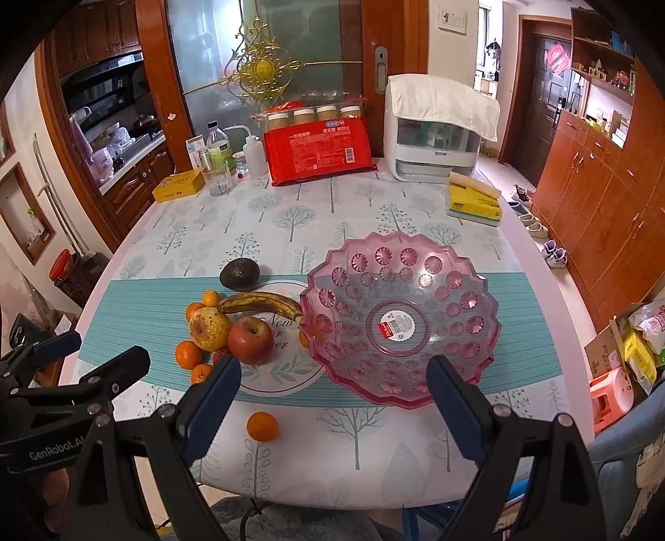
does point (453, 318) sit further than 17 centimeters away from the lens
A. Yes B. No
A.
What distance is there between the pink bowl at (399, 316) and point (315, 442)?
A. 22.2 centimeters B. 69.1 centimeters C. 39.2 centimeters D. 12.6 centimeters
A.
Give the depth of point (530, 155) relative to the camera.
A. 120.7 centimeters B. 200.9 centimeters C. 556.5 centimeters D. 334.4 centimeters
B.
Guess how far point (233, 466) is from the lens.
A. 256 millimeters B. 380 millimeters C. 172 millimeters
A.
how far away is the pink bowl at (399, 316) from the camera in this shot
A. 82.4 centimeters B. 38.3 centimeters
B.
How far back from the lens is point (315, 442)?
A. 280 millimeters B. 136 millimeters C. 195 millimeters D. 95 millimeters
A.
